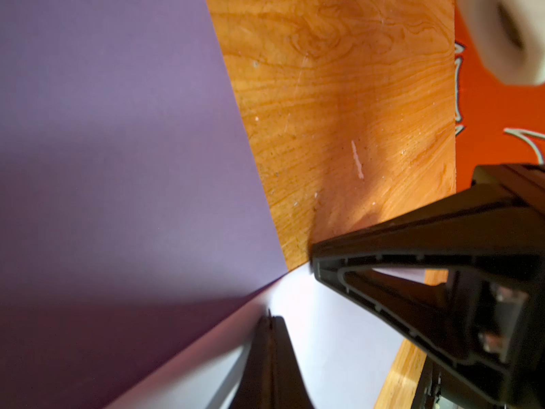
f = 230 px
Compare the depth of the point at (319,198) and the point at (401,97); which is closer to the camera? Answer: the point at (319,198)
Compare the depth of the point at (95,41) and the point at (219,27); which is closer to the camera? Answer: the point at (95,41)
Compare the depth of the point at (291,335) and the point at (170,144); which is closer to the camera? Answer: the point at (170,144)
camera to the point at (202,283) distance pls Answer: 7.8 cm
Length of the straight line joining the point at (401,97) and the point at (219,27)? Answer: 18.9 cm
